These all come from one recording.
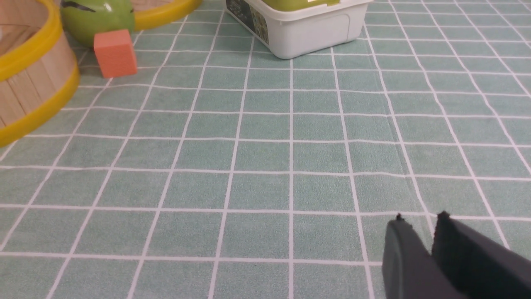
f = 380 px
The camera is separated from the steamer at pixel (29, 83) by 13 in.
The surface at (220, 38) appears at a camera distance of 19 in.
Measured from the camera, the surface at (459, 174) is 12 in away.
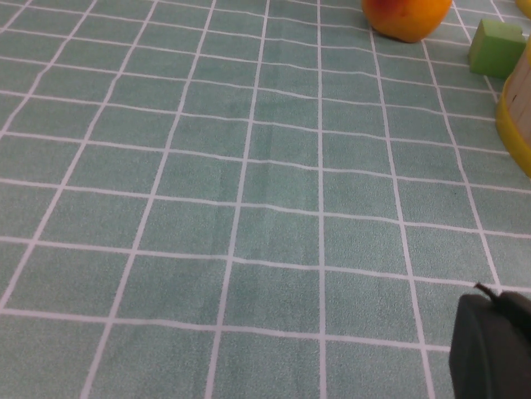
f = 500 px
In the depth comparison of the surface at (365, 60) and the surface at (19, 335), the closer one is the surface at (19, 335).
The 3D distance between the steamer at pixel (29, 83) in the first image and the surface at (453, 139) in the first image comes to 15 in.
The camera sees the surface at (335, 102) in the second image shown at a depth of 15 in.
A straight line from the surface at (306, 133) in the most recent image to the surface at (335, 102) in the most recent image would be 2 in long.
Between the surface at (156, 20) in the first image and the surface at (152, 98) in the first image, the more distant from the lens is the surface at (156, 20) in the first image.
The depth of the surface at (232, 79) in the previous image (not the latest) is 16 in.
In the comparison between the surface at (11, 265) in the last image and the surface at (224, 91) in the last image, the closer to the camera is the surface at (11, 265) in the last image.
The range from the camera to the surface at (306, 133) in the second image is 14 in.
